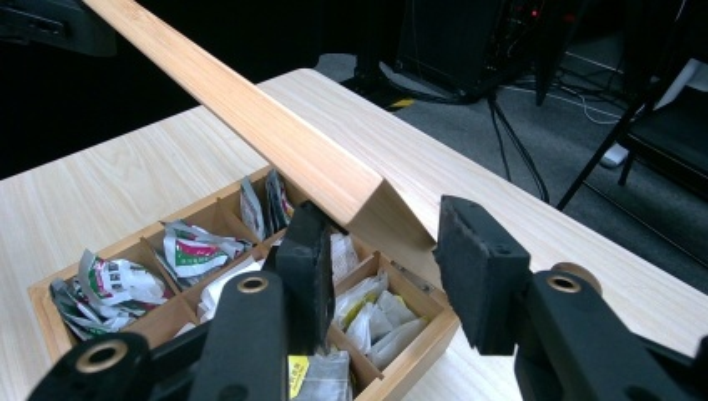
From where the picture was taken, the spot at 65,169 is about 18 inches away.
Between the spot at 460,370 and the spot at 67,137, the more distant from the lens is the spot at 67,137.
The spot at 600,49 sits 74 inches from the camera.
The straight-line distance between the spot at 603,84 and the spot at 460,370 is 86 inches.
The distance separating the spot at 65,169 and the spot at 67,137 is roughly 14 inches.
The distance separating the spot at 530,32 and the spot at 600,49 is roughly 16 inches.
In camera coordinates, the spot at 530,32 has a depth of 72 inches.
